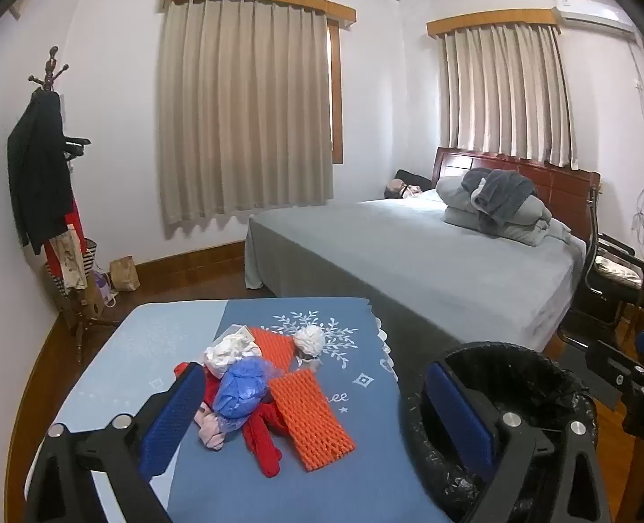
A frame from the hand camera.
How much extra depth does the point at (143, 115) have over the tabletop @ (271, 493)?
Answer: 1.340 meters
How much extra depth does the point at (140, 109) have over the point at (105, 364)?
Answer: 1.142 meters
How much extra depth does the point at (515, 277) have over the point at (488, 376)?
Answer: 0.431 meters
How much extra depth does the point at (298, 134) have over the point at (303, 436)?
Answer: 1.974 meters
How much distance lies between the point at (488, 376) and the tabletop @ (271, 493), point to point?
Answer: 0.415 meters
